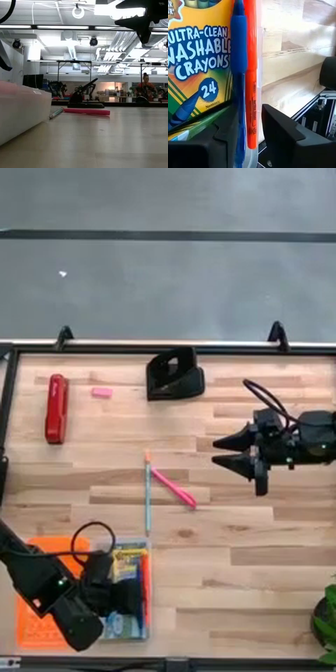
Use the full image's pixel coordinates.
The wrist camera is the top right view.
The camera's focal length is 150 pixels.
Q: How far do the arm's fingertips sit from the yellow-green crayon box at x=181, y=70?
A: About 0.056 metres straight-line.
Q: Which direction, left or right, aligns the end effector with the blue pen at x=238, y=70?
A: For the blue pen at x=238, y=70, it's left.
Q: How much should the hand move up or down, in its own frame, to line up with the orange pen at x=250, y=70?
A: Moving 0.028 metres up aligns it.
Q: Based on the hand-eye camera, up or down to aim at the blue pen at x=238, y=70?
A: Looks like up.
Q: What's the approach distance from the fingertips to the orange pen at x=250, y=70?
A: The orange pen at x=250, y=70 is 0.010 metres ahead.
